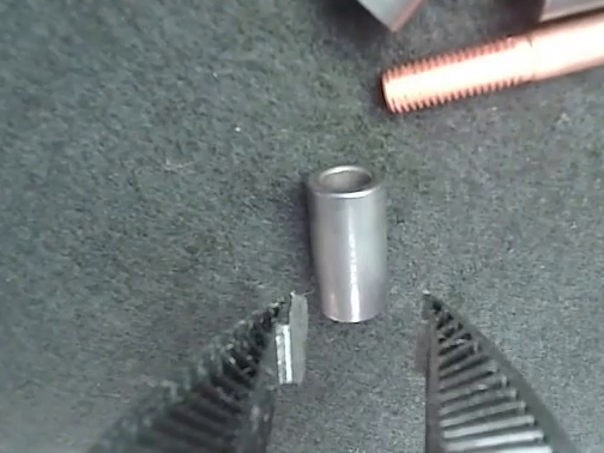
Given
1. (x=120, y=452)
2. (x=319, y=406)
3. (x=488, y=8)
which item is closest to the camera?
(x=120, y=452)

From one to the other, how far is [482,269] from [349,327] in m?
0.041

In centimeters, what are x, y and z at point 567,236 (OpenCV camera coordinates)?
(6.8, 0.3, 13.6)

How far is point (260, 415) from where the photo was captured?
9.9cm

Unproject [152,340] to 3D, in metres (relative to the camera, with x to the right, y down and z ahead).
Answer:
(-0.044, 0.034, 0.163)

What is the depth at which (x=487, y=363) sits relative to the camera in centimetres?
10.1

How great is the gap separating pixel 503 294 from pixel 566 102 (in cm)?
5.3

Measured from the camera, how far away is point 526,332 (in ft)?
0.498

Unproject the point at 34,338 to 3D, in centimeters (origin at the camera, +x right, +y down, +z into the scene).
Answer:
(-7.8, 3.3, 16.4)

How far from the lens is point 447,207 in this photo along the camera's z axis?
135 millimetres

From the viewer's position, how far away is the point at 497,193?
5.22 inches

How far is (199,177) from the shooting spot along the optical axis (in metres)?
0.137

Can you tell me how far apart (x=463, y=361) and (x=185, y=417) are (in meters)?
0.052

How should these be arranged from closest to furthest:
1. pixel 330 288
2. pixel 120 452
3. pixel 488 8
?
pixel 120 452 → pixel 488 8 → pixel 330 288

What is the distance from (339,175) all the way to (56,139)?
0.224 feet

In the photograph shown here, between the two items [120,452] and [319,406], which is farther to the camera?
[319,406]

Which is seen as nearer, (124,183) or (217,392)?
(217,392)

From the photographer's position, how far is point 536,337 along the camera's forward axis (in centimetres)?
15.3

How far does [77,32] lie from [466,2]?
0.084m

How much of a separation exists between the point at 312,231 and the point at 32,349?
0.095 meters

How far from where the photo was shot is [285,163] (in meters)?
0.133

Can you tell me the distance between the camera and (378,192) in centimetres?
12.4

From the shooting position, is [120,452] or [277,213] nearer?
[120,452]
